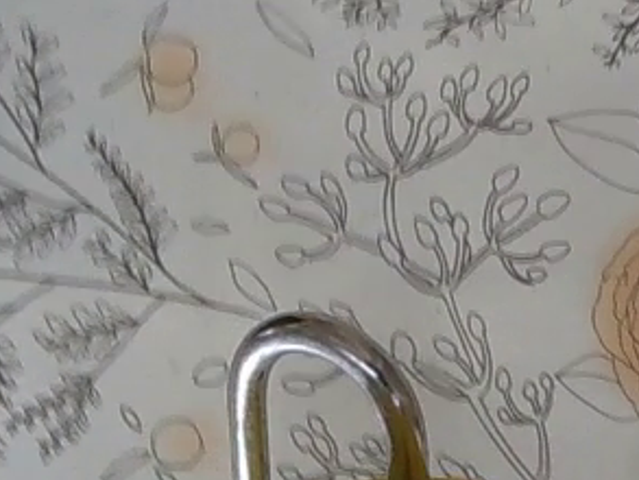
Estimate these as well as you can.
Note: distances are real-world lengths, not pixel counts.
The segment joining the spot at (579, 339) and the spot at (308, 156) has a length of 59 millimetres.
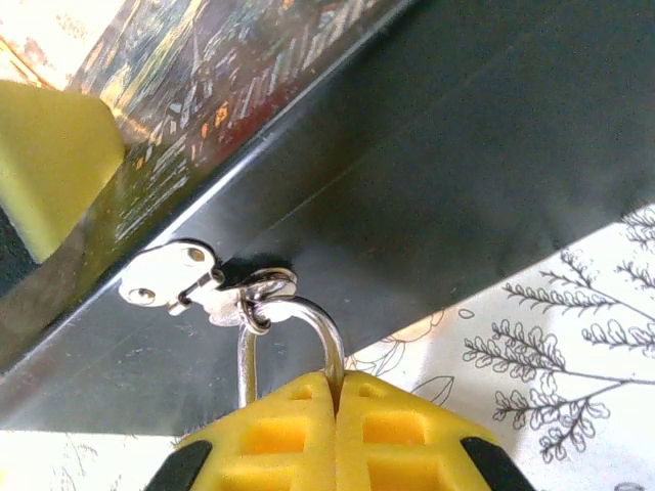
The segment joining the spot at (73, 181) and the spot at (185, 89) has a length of 29 millimetres.
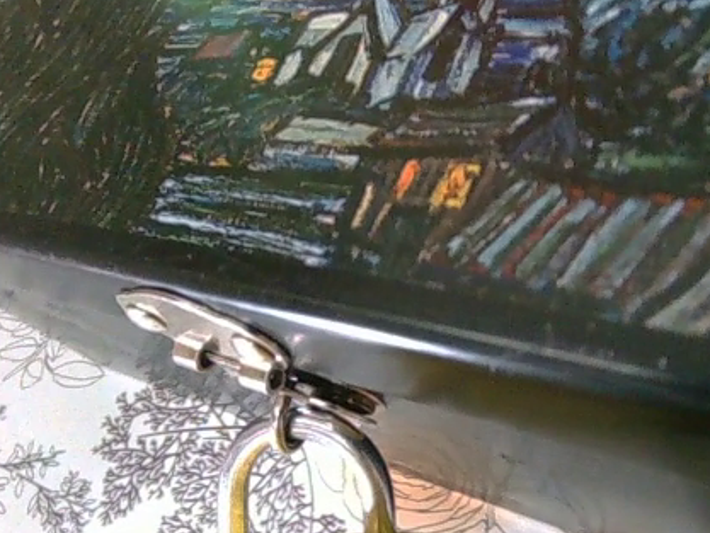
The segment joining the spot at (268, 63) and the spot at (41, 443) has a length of 151 millimetres.
